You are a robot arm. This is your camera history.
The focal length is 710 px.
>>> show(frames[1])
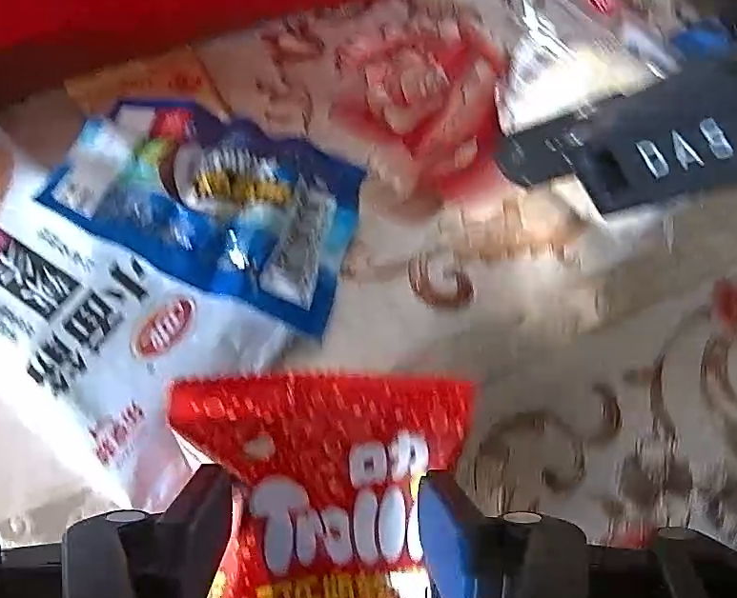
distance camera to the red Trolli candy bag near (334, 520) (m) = 0.135
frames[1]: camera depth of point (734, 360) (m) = 0.234
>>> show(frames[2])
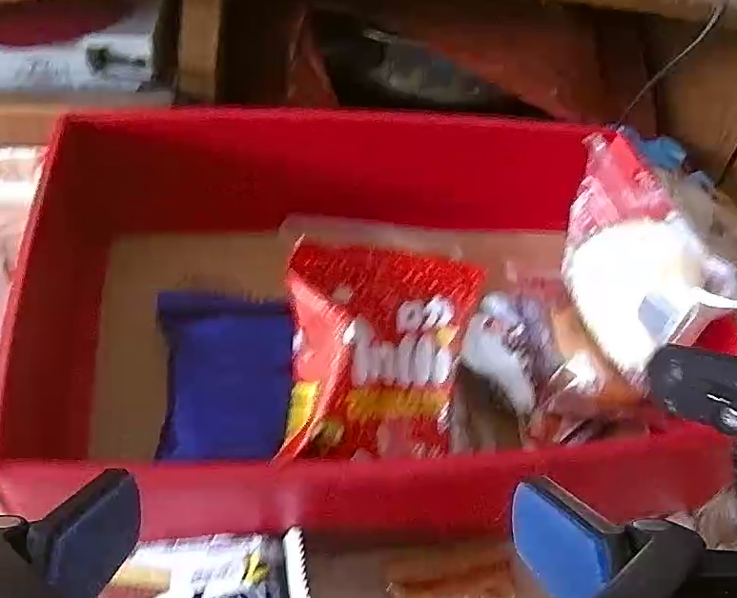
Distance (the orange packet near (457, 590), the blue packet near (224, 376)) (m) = 0.123
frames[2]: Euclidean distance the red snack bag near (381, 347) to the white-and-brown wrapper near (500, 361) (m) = 0.068
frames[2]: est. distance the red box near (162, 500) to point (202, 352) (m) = 0.095
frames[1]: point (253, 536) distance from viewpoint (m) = 0.132
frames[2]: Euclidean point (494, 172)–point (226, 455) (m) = 0.199
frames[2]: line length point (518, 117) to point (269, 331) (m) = 0.292
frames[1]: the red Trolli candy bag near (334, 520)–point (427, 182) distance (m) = 0.140
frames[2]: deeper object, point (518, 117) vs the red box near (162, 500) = point (518, 117)
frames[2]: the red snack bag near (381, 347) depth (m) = 0.256
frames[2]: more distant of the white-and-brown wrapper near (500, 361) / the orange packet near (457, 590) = white-and-brown wrapper
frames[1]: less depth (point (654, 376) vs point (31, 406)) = point (31, 406)
